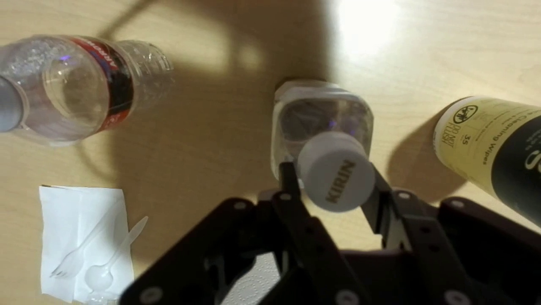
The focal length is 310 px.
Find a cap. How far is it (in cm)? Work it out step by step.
Location: (337, 174)
Edges: (304, 187), (366, 156)
Size in pixels = √((366 - 304)² + (187 - 156)²) = 69 px
True size ≈ 3.1 cm
Distance = focal length · true size / size in pixels = 310 · 3.1 / 69 = 13.9 cm
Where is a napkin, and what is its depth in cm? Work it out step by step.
Location: (74, 206)
Edges: (42, 244), (119, 243)
Size in pixels = √((119 - 42)² + (244 - 243)²) = 77 px
True size ≈ 9.6 cm
Distance = focal length · true size / size in pixels = 310 · 9.6 / 77 = 38.6 cm
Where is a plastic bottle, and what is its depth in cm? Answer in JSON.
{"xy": [77, 79], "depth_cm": 17.3}
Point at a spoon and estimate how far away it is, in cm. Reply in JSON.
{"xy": [98, 276], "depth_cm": 39.8}
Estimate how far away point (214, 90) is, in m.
0.331
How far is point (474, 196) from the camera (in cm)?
36.5
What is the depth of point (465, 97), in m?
0.330
